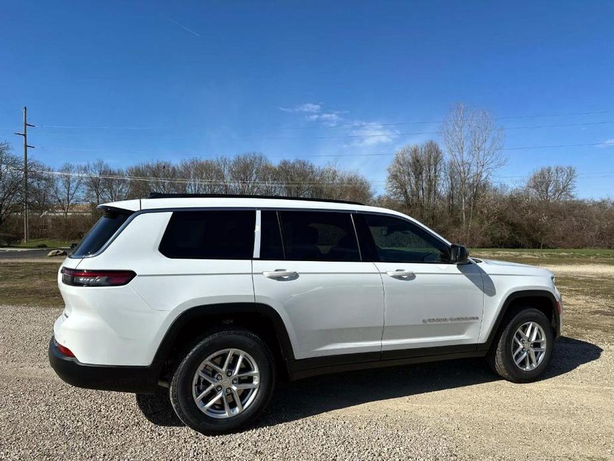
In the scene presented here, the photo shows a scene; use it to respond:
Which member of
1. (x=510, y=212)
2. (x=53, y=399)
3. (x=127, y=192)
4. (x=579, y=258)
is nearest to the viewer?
(x=53, y=399)

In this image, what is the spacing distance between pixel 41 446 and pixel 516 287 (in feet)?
14.7

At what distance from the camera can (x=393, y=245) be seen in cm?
426

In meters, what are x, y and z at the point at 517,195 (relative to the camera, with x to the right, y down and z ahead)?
(21.86, -3.62, 43.16)

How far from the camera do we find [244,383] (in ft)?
11.2

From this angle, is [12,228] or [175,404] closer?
[175,404]

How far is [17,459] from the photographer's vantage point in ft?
9.40

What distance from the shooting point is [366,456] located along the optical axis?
9.85 ft

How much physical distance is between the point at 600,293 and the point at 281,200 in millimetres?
10624

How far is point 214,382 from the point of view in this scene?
10.8 ft

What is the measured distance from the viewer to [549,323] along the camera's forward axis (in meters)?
4.64

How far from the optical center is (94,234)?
3.42 metres

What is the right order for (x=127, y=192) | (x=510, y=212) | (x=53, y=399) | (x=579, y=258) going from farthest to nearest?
(x=127, y=192), (x=510, y=212), (x=579, y=258), (x=53, y=399)

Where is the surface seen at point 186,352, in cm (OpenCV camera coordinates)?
(-94, 95, 325)

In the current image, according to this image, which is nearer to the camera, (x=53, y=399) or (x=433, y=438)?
(x=433, y=438)

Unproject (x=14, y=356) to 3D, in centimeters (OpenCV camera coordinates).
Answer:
(-365, 157, 518)

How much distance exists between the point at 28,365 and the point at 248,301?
3.34 metres

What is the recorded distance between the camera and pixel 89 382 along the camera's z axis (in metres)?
3.09

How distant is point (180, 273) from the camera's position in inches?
126

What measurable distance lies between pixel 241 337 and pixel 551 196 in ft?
170

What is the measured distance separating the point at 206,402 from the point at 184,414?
0.18m

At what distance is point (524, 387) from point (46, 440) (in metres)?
4.41

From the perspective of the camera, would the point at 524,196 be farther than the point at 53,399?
Yes
